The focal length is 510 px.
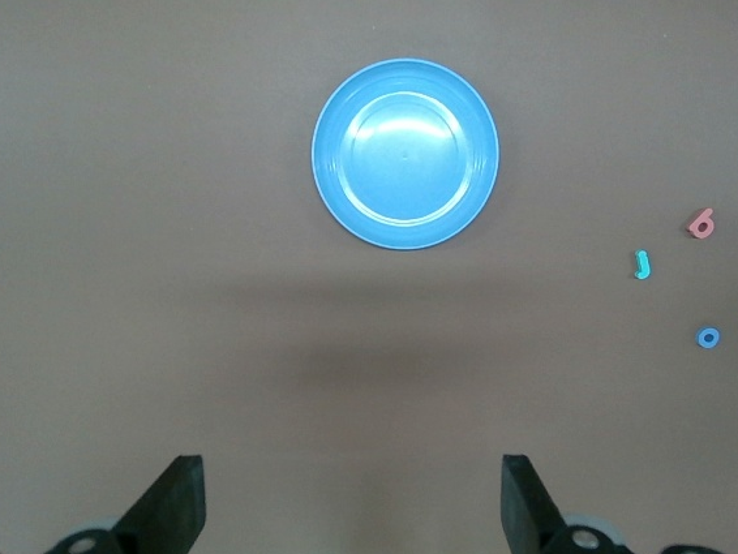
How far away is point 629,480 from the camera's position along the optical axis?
62.6 centimetres

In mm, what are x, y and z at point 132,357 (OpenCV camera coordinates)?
(-281, 96, 608)

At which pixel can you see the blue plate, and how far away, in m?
(406,153), 0.549 m

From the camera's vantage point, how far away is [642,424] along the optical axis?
0.611 m

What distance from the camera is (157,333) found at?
60.1cm

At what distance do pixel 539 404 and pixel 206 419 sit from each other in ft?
1.330

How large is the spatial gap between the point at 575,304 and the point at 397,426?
0.259m

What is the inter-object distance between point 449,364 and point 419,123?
27.9 centimetres

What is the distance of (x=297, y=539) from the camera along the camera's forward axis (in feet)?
2.138

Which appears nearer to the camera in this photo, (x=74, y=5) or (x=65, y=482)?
(x=74, y=5)

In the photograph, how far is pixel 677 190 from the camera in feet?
1.819

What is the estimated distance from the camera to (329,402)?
612 millimetres

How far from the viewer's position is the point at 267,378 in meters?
0.609

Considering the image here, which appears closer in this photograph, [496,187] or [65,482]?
[496,187]

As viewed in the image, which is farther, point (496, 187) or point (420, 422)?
point (420, 422)

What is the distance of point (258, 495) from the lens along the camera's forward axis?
640mm

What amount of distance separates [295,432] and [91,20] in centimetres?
50.8

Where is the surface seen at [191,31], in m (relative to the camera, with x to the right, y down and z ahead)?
(-0.187, -0.258, 0.534)
